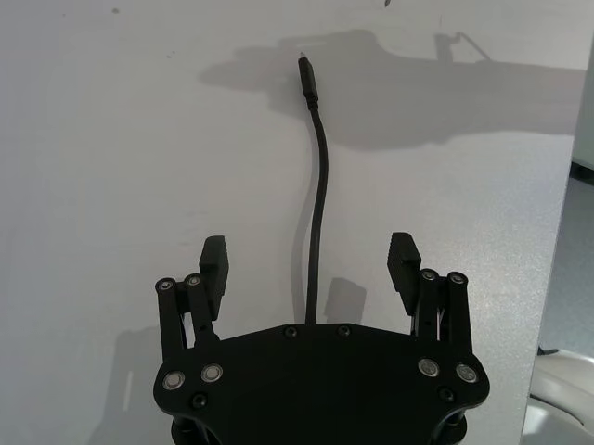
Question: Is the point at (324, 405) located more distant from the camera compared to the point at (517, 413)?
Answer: No

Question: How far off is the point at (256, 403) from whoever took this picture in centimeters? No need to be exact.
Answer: 10 cm

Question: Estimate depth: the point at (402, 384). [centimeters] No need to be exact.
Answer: 10 cm

